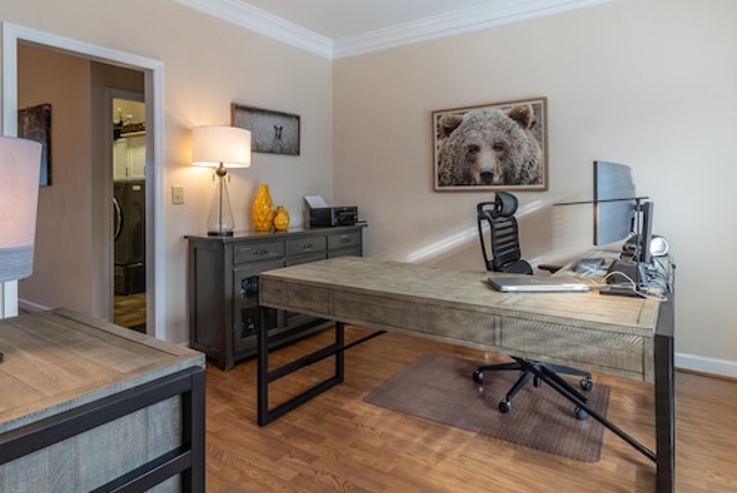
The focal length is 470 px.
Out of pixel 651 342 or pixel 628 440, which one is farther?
pixel 628 440

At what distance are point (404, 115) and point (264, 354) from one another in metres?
2.52

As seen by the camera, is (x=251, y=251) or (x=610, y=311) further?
(x=251, y=251)

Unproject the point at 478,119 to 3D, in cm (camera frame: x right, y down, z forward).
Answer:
(85, -98, 365)

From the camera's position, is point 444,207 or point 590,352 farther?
point 444,207

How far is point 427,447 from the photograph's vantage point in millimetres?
2117

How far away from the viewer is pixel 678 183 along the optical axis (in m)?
2.98

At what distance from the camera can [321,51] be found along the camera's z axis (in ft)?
14.1

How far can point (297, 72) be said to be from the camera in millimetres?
4093

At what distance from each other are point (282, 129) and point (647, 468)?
3329 mm

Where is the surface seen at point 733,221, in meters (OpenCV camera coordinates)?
(2.20, -0.15, 2.84)

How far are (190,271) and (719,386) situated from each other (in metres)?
3.42

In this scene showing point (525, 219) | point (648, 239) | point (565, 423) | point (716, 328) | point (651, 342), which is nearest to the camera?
point (651, 342)

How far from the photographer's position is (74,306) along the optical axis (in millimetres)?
4027

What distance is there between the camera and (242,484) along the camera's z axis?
1845 mm

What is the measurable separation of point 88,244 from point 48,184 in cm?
94

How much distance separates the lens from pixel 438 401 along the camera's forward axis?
2.59m

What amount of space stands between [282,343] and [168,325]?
2.63 feet

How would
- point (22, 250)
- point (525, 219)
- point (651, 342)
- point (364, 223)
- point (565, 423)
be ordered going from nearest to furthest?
point (22, 250), point (651, 342), point (565, 423), point (525, 219), point (364, 223)

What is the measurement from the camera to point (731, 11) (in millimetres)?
2799

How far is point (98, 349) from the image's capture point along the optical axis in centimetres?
112

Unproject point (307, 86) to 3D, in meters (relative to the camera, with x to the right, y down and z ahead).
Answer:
(-0.54, -1.42, 4.21)

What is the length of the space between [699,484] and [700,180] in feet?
6.15
